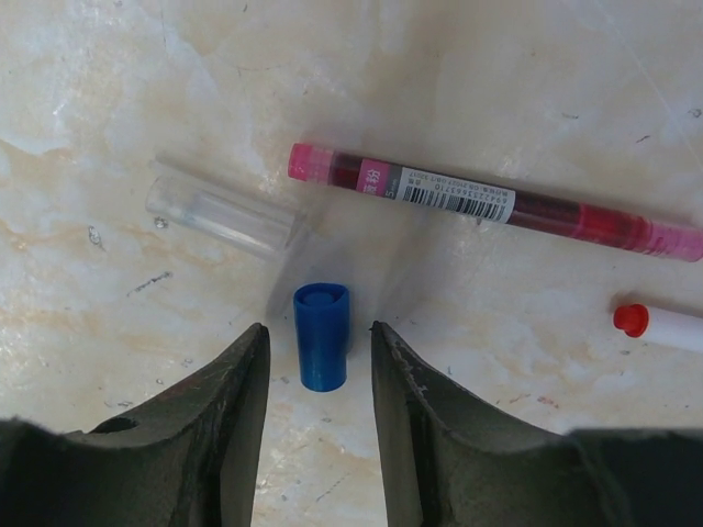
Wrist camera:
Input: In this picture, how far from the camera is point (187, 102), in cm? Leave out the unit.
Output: 12.5
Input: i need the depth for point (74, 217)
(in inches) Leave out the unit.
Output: 5.6
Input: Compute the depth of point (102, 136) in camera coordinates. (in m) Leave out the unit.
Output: 0.131
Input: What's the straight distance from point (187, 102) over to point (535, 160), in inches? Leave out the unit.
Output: 3.7
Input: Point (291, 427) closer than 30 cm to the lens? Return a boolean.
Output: True
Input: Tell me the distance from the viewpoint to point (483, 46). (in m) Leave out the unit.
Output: 0.115
